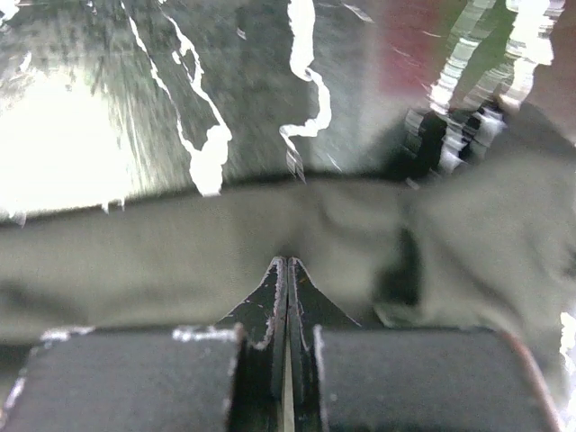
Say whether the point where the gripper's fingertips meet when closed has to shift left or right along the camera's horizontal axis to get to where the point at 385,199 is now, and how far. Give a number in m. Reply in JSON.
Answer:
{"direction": "right", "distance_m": 0.040}

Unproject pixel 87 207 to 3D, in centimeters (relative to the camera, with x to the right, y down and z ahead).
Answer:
(-7.4, -0.5, 12.7)

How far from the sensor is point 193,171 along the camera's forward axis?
129 mm

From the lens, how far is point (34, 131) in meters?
0.11

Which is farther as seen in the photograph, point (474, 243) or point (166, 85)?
point (474, 243)

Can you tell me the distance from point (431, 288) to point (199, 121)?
117 mm

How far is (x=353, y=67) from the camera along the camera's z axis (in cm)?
12.4

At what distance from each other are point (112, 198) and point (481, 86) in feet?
0.48

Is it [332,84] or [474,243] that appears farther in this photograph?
[474,243]

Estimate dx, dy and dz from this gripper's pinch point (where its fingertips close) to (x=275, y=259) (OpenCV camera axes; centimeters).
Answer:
(-0.5, -0.3, -0.7)

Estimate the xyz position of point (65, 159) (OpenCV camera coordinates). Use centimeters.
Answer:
(-7.6, -2.0, 11.8)

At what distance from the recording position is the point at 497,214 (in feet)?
0.47

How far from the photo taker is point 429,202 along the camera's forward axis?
141 mm

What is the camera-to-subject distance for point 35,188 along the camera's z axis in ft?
0.39

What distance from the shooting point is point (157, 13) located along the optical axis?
10.4 cm

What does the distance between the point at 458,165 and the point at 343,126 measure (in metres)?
0.05

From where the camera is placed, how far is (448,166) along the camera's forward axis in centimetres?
14.6

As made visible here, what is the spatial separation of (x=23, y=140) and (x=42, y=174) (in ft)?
0.04

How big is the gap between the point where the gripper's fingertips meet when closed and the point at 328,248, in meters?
0.02

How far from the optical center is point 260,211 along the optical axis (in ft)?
0.46

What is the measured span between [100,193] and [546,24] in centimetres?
17.7

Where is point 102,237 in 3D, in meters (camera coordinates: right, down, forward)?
(-0.072, 0.007, 0.133)

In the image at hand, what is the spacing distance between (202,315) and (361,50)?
123 millimetres

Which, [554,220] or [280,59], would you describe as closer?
[280,59]

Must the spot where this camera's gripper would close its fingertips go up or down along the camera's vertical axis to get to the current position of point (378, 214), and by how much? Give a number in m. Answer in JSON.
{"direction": "up", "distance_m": 0.022}
